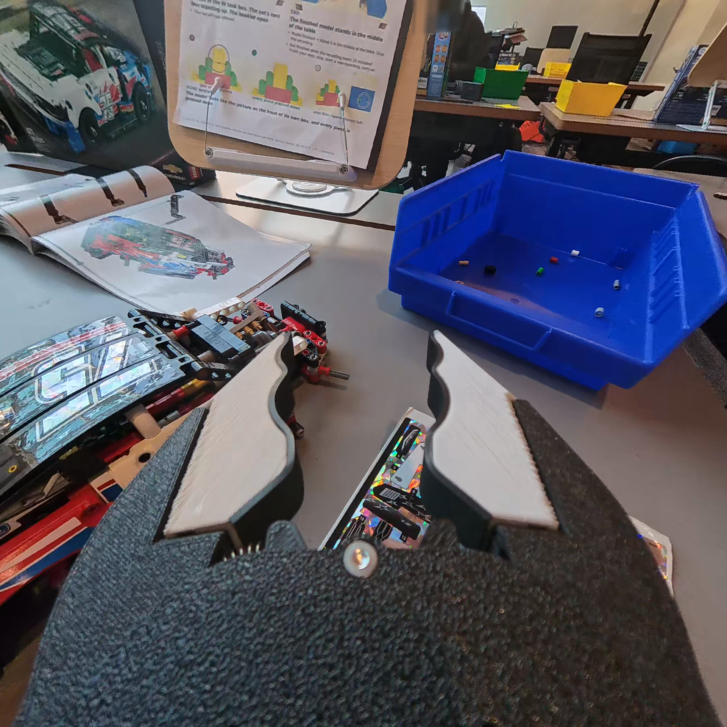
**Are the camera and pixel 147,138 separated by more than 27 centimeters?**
yep

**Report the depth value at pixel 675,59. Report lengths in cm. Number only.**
420.2

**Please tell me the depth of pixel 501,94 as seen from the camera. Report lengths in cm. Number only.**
150.9

